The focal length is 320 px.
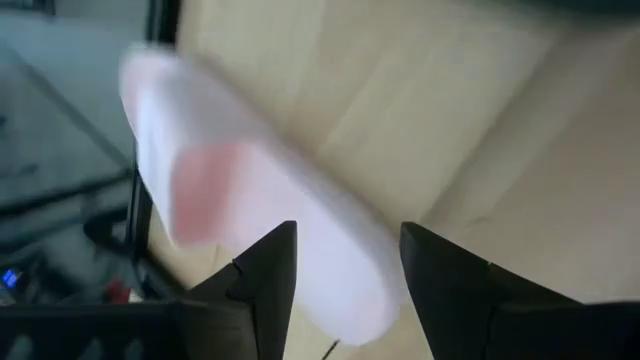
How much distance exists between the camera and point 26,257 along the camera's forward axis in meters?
2.929

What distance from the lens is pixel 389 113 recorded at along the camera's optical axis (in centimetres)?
21.5

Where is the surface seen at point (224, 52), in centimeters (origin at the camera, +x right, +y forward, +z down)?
(-8.4, 27.5, -11.2)

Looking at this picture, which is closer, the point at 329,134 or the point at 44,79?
the point at 329,134

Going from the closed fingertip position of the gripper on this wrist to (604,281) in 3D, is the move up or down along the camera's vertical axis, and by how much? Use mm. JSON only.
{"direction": "down", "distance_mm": 36}

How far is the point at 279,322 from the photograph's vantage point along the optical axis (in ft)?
0.264

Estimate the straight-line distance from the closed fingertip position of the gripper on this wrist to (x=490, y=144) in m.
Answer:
0.126

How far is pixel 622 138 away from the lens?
0.516 ft

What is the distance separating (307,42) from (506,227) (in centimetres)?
18.1

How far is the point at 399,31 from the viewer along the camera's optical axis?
0.193 metres

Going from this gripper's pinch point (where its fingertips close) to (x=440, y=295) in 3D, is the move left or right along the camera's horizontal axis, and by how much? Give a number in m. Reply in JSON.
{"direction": "right", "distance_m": 0.019}

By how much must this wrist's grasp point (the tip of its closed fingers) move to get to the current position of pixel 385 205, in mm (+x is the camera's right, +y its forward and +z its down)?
(36, 130, -3)

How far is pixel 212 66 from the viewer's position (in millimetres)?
288

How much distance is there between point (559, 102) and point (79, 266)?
11.831 feet

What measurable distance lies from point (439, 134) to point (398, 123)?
0.027m

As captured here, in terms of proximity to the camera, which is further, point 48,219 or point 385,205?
point 48,219

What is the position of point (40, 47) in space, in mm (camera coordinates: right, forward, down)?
(-2015, 2290, -970)

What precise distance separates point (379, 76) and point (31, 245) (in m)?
3.999

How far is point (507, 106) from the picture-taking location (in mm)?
178

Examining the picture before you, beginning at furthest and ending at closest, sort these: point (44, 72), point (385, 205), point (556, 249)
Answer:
point (44, 72), point (385, 205), point (556, 249)

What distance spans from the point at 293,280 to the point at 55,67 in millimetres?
3003

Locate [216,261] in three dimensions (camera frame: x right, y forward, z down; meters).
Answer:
(-0.128, 0.389, 0.094)

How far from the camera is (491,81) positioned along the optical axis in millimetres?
178

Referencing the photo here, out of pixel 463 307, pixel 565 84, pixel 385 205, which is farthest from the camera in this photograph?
pixel 385 205

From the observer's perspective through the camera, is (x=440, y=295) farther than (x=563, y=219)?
No

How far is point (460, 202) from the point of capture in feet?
0.685

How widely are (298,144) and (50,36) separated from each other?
9.177 ft
